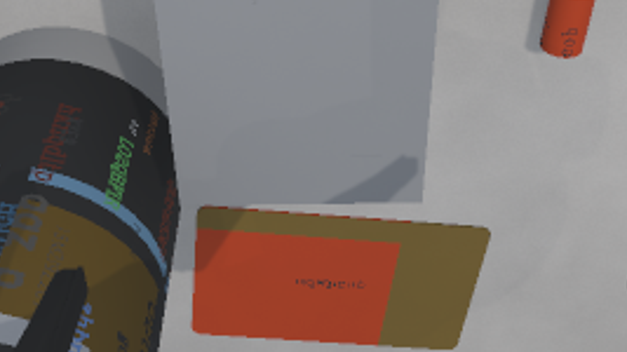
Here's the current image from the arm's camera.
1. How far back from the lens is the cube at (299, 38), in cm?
17.6
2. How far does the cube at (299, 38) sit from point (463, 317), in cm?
15.1
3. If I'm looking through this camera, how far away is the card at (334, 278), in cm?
28.8
